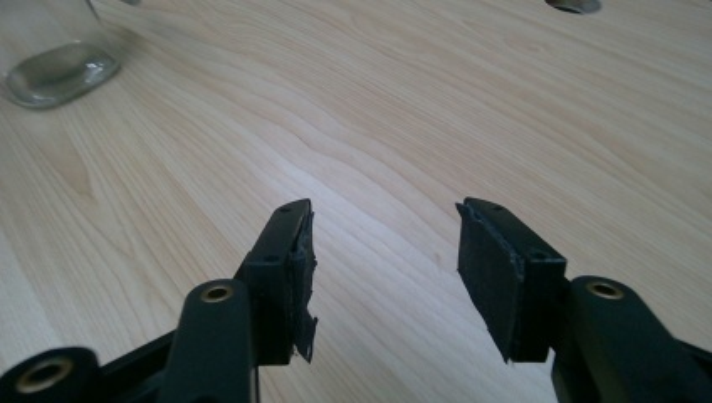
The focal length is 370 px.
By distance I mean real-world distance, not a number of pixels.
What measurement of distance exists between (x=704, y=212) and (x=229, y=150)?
261 mm

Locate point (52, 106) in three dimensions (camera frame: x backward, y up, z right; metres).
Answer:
(-0.238, 0.062, -0.199)

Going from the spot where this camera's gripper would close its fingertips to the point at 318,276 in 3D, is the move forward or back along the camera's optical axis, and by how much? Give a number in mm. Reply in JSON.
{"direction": "forward", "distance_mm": 55}

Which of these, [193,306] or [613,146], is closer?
[193,306]

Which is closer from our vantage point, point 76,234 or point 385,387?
point 385,387

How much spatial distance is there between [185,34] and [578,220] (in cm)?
30.9

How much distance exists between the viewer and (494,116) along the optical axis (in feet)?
0.77

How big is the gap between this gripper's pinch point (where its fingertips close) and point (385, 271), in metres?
0.06

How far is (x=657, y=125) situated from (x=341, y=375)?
0.24 m

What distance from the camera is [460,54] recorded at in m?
0.28

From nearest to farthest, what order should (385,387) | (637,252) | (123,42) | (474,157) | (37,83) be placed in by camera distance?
(385,387) → (637,252) → (474,157) → (37,83) → (123,42)

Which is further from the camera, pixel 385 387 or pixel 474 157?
pixel 474 157

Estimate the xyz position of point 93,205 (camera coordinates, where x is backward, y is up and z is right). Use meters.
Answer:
(-0.191, -0.002, -0.138)

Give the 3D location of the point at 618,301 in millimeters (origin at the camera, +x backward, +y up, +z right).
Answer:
(-63, -18, 46)

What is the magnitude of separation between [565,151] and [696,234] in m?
0.07

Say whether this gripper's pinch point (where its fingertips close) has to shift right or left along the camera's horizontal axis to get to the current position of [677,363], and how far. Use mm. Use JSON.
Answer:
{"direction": "right", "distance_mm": 37}

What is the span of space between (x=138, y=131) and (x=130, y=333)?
0.421ft

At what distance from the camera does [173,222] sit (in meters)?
0.18

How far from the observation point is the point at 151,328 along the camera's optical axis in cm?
15.3

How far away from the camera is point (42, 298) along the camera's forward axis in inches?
6.34

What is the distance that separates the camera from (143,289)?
163mm

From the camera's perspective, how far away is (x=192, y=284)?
165mm

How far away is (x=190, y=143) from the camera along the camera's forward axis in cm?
21.9

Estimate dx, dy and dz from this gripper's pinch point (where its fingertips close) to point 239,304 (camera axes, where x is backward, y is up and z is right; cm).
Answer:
(4.8, -1.2, -2.9)

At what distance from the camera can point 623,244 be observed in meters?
0.18

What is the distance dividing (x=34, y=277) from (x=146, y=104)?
12.3cm

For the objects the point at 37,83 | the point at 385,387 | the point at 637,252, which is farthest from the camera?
the point at 37,83
